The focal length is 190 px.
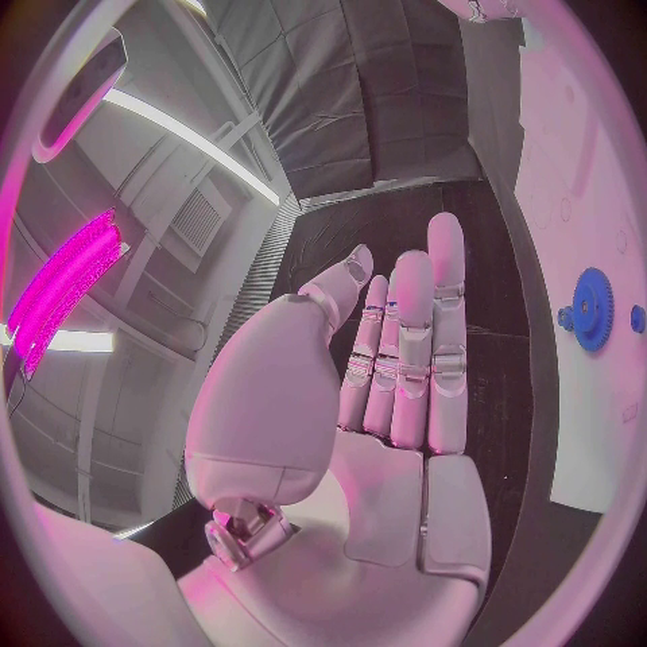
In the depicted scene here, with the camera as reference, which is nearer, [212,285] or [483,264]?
[483,264]

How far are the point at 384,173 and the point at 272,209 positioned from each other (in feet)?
4.339

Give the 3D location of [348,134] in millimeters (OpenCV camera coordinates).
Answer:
(133, -932, 877)

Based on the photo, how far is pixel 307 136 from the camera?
958 millimetres

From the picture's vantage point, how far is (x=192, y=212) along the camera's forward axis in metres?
1.321

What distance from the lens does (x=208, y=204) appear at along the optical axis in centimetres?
143.8

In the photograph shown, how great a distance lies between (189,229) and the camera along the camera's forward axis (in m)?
1.328

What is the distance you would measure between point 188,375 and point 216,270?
2.706 feet

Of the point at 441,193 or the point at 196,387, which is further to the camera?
the point at 196,387

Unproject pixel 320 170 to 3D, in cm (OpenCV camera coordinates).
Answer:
(-4.6, -88.6, 112.9)

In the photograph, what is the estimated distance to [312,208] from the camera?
4.500 ft

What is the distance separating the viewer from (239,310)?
1.284 metres

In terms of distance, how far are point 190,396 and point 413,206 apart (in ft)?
6.743

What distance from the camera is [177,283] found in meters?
1.316

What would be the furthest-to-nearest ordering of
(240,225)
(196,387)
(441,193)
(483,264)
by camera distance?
(240,225)
(196,387)
(441,193)
(483,264)

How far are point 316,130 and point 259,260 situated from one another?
902 millimetres

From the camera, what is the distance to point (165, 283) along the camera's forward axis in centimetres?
124.1
